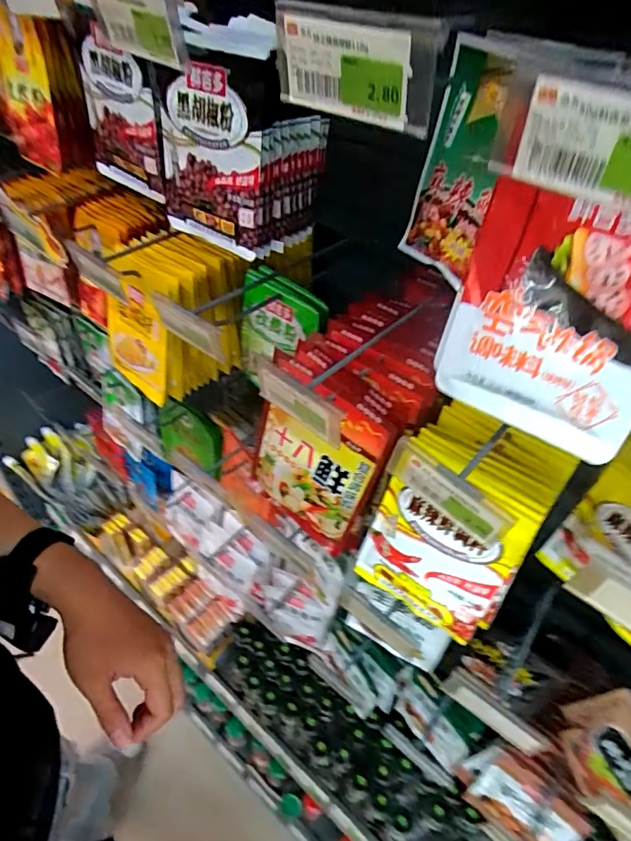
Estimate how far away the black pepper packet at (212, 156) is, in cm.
44.7
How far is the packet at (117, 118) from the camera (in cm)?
50.6
